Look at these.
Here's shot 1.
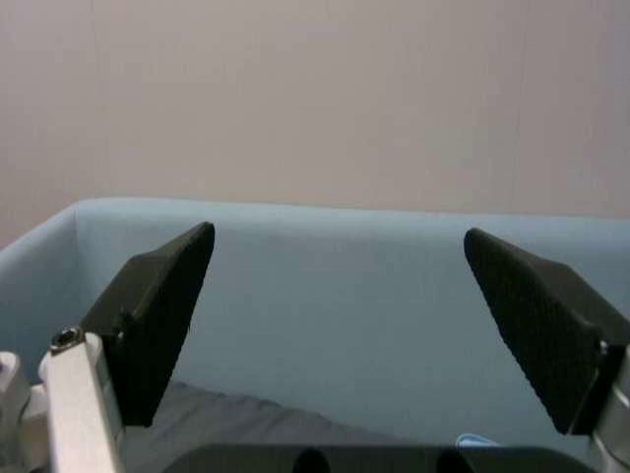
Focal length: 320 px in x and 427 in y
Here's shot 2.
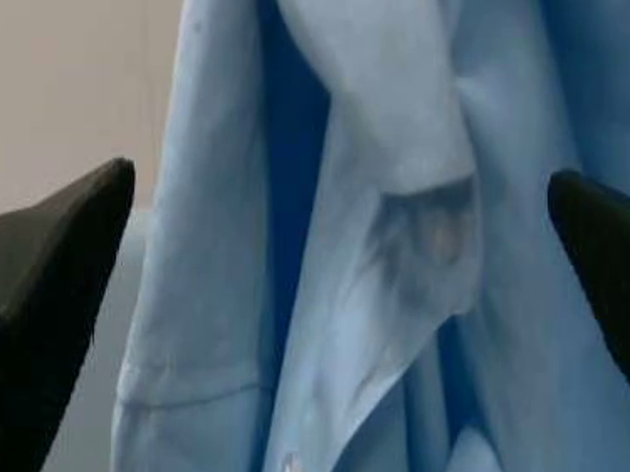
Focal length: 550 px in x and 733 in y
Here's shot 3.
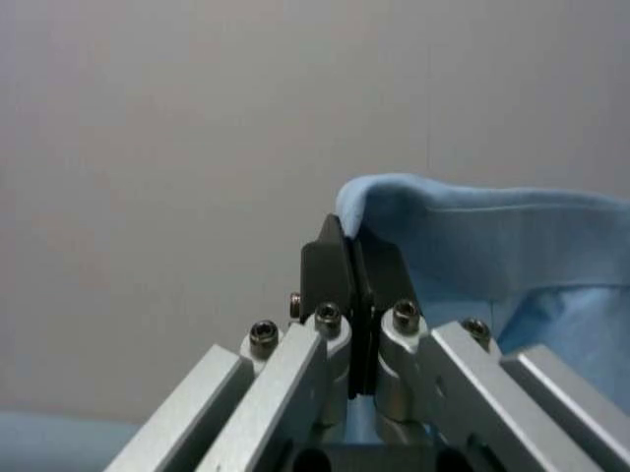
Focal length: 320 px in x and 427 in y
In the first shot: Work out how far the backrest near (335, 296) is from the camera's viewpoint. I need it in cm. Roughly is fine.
75 centimeters
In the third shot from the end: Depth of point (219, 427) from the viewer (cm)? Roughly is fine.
77 centimeters
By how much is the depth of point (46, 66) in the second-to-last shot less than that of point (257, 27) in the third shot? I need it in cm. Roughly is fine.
12 centimeters
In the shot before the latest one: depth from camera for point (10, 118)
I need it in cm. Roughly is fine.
64 centimeters
